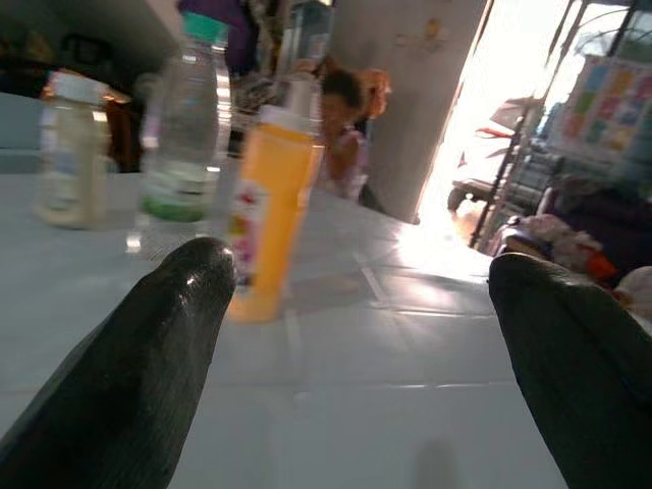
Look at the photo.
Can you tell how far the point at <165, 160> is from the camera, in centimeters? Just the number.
32
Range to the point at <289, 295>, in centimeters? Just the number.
39
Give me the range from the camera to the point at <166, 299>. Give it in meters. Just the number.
0.07
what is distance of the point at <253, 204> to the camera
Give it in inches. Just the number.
12
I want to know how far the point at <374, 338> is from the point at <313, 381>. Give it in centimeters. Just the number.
9
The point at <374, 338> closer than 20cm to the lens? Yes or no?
No.
